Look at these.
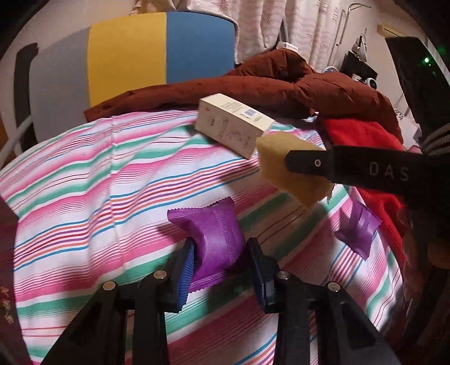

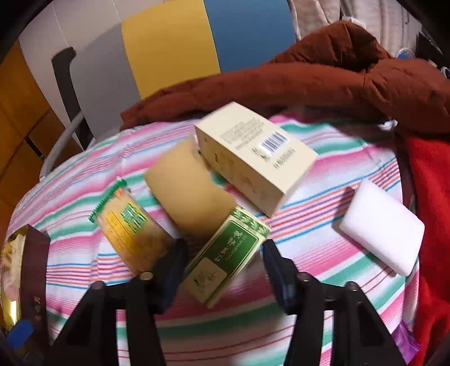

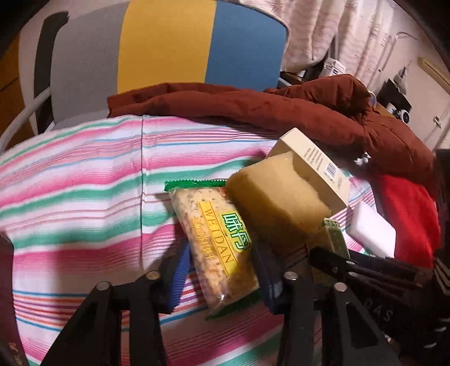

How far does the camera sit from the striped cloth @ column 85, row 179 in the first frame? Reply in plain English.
6.7 inches from the camera.
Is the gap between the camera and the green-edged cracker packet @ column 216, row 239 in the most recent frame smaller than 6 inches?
yes
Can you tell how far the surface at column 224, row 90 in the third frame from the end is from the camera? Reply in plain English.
It's about 10.6 inches away.
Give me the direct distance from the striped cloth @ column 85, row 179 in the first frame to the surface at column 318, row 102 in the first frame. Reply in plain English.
Somewhere around 16.9 inches.
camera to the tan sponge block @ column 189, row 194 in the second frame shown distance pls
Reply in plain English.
Close to 4.5 inches.
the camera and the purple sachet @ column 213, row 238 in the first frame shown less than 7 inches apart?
yes
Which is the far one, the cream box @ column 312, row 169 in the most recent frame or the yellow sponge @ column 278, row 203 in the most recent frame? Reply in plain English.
The cream box.
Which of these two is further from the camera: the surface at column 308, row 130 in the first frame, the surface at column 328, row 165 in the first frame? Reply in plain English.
It would be the surface at column 308, row 130 in the first frame.
